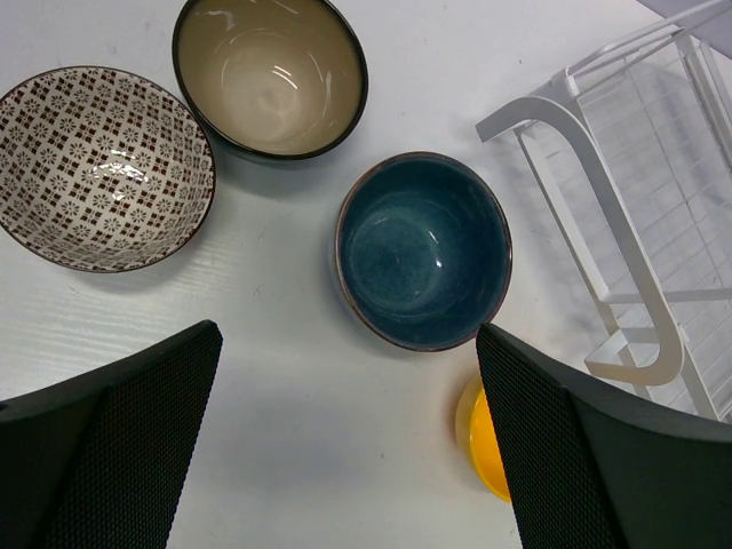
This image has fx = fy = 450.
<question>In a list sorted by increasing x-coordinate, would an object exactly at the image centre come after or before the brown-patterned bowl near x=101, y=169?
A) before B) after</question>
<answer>B</answer>
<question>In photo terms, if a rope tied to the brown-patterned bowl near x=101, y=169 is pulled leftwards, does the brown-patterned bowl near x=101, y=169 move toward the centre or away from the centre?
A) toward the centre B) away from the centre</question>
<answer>B</answer>
